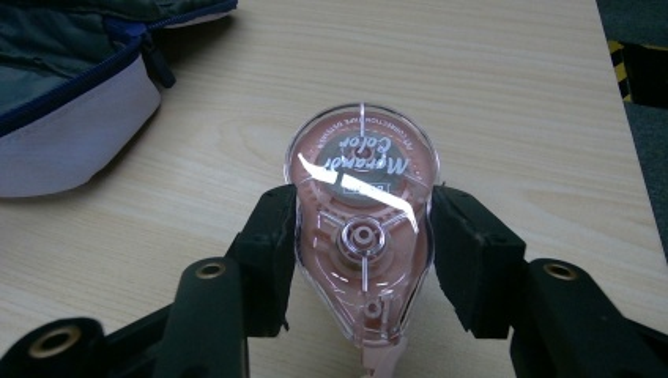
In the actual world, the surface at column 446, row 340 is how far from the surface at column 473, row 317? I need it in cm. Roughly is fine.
Approx. 7 centimetres
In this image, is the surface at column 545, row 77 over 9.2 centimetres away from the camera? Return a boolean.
True
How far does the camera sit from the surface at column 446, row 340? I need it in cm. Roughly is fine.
Approx. 13 centimetres
